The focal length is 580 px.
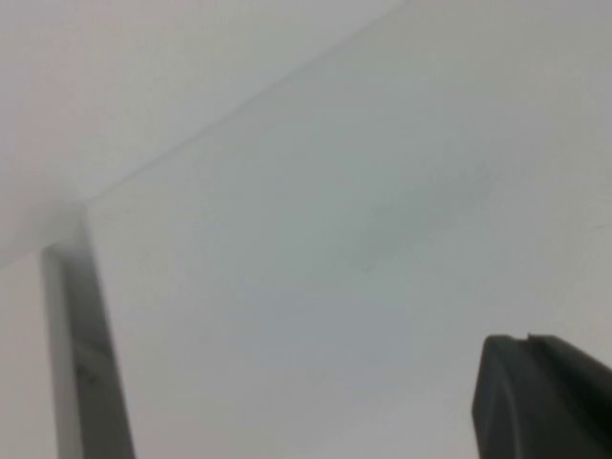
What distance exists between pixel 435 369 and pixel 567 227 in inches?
5.01

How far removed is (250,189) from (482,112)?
7.74 inches

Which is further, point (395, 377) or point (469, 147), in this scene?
point (469, 147)

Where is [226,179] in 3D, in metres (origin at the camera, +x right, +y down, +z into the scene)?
(-0.065, -0.051, 0.510)

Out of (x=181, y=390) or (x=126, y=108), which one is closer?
(x=181, y=390)

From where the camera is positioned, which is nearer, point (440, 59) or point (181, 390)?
point (181, 390)

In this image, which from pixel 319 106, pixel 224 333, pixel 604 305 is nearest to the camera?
pixel 604 305

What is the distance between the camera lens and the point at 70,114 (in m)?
0.519

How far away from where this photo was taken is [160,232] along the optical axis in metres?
0.500

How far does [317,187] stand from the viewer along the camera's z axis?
466 mm

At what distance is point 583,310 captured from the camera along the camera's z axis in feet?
1.122

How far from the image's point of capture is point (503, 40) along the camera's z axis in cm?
49.0

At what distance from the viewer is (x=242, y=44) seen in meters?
0.530

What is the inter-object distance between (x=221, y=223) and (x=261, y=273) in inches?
2.72

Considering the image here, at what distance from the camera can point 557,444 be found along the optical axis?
0.075 m

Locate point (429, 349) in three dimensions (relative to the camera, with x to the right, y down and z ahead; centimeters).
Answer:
(8.0, 6.9, 35.9)

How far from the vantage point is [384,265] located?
1.326 feet

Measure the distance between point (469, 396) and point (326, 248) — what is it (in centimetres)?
14.8

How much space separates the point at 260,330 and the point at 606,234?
0.766 feet

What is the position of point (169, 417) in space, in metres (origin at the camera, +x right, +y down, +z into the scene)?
(-0.088, 0.122, 0.395)

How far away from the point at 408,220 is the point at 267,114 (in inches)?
7.58

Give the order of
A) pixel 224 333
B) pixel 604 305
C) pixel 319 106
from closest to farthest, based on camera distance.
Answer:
pixel 604 305 < pixel 224 333 < pixel 319 106

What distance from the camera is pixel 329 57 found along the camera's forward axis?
554mm
